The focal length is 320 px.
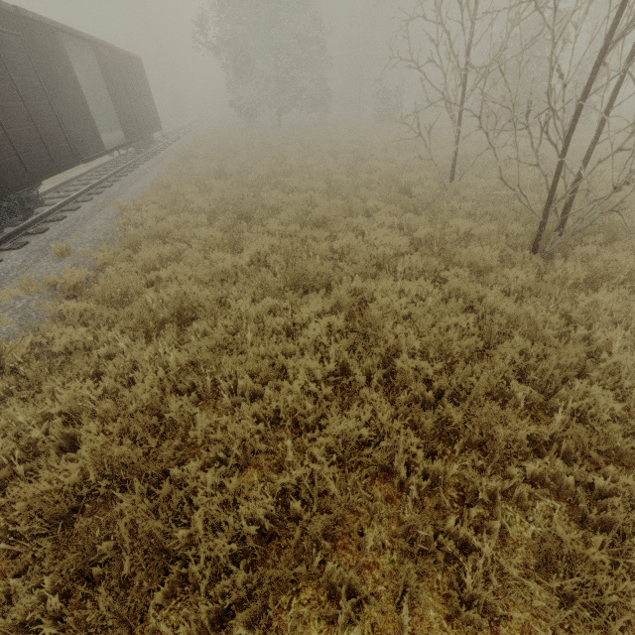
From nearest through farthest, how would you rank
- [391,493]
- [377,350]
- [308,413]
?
[391,493], [308,413], [377,350]

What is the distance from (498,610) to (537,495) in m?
1.09

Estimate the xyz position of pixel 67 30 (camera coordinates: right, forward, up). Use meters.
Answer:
(-8.10, 10.31, 9.33)

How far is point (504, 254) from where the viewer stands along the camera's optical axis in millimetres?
6375

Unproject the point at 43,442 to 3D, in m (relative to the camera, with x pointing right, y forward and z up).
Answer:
(-3.22, 3.73, -1.46)

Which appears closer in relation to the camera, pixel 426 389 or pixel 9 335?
pixel 426 389

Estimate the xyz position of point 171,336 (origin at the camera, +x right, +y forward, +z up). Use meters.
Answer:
(-2.20, 4.77, -0.29)

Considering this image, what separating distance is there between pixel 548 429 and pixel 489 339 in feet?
4.85

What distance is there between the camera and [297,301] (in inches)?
217

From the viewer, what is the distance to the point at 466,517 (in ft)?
8.70

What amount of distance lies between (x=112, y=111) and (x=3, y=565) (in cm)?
2443

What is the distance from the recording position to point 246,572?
2625mm

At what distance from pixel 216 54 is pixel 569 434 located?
32.3 meters

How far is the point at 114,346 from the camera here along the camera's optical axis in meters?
4.70

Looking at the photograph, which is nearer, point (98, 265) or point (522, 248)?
point (522, 248)

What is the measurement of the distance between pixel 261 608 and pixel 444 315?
163 inches

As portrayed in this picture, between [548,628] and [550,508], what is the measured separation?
3.06 ft

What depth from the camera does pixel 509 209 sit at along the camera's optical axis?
8.69 m

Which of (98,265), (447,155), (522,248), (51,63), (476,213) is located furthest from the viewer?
(447,155)

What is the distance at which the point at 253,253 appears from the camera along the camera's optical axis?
6684mm

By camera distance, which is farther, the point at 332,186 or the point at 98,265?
the point at 332,186

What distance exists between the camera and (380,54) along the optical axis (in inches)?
1377

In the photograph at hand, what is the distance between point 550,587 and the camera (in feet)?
7.91
